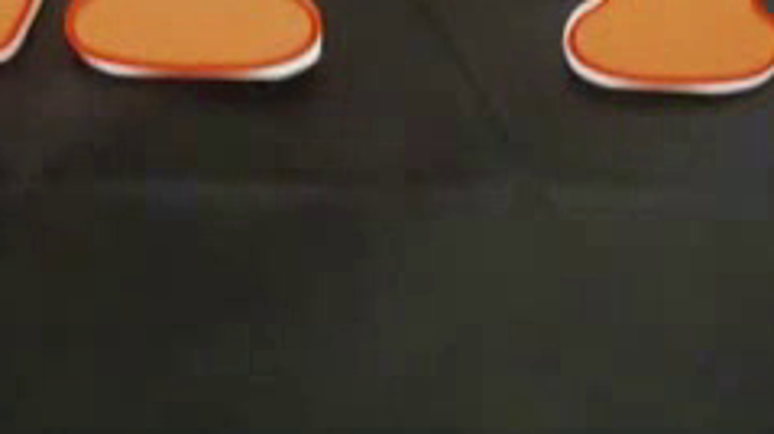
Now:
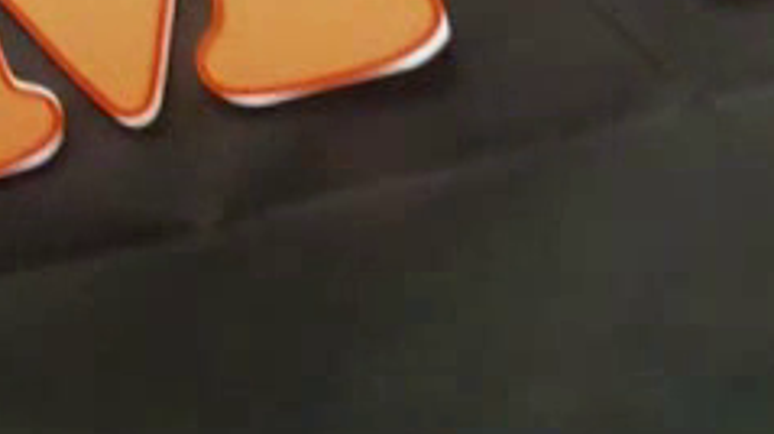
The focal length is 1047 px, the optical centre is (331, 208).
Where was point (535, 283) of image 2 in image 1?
[317, 306]
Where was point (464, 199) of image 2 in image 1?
[275, 210]
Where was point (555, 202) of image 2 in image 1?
[360, 234]
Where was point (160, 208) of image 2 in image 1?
out of view
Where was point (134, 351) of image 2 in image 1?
out of view
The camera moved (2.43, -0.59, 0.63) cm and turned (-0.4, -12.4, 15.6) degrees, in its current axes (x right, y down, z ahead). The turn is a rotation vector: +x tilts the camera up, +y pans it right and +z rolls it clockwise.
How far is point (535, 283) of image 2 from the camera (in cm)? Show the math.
Match in image 1: (317, 306)
Lens distortion: too large to triangulate
Depth ≈ 68.2 cm
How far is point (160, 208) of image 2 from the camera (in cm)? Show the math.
Match in image 1: out of view, so can't triangulate
Depth ≈ 66.9 cm
